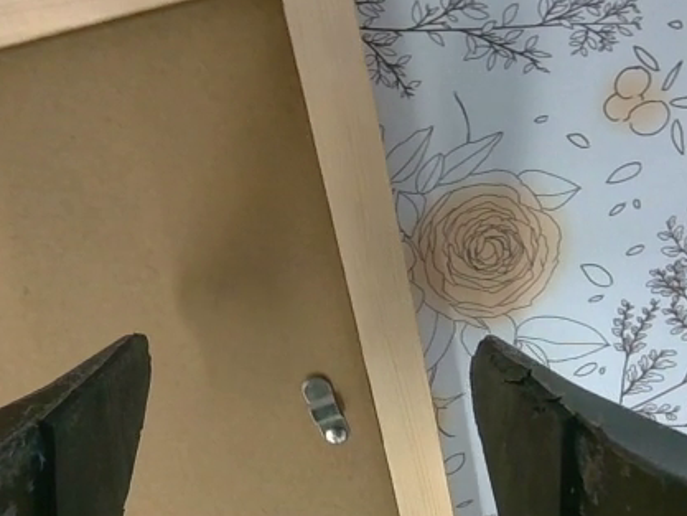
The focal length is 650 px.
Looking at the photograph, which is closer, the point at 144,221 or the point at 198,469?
the point at 144,221

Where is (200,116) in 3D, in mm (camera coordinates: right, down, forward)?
(-35, -35, 158)

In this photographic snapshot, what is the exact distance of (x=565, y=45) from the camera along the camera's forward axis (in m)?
0.157

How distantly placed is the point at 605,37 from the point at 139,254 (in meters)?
0.128

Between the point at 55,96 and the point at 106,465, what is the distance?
9.2 centimetres

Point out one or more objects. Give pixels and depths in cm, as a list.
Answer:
- small metal clip (323, 409): 18.0 cm

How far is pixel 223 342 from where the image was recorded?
0.175 meters

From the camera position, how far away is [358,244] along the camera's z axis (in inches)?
6.13

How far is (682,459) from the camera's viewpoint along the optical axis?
0.080 metres

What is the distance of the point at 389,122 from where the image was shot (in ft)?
0.538

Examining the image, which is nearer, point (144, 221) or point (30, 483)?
point (30, 483)

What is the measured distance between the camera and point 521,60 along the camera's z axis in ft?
0.521

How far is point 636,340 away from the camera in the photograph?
0.596 ft

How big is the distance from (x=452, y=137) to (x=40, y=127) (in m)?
0.104

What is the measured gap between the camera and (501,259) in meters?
0.175

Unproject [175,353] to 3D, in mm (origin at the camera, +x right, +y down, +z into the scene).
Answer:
(-47, 26, 176)

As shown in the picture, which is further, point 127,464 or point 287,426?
point 287,426

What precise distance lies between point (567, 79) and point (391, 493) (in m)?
0.123
